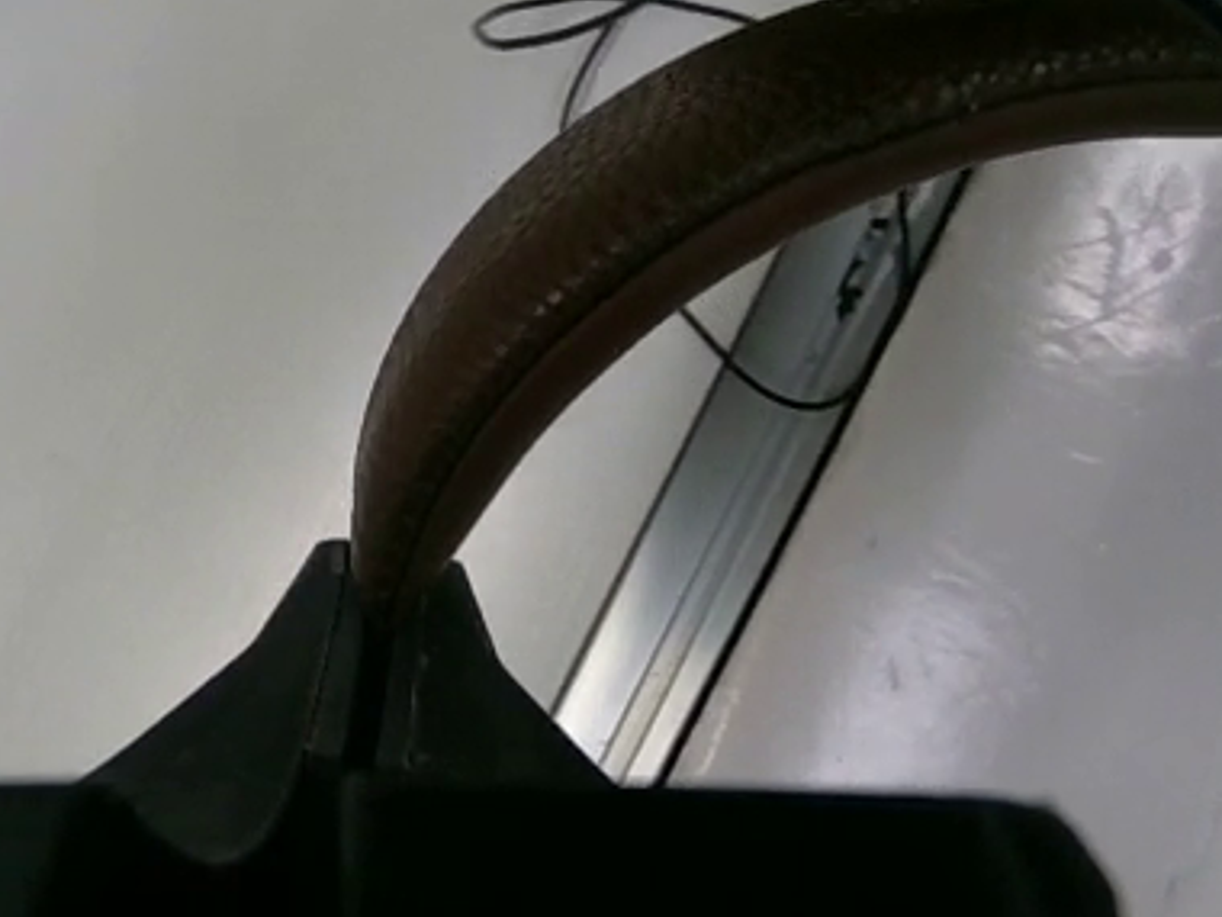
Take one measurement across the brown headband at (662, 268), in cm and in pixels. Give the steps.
Actual span: about 8.3 cm
Opposite edges: (365, 426), (1169, 0)
Span in pixels = sqrt((1169 - 365)^2 + (426 - 0)^2) = 910 px
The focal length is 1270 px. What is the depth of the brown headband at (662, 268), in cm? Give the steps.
Distance = focal length * actual span / span in pixels = 1270 * 8.3 / 910 = 11.6 cm
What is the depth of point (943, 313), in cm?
38.5
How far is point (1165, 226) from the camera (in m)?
0.38
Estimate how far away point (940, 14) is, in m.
0.11
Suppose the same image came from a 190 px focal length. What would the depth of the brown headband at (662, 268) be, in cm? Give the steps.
Distance = focal length * actual span / span in pixels = 190 * 8.3 / 910 = 1.7 cm
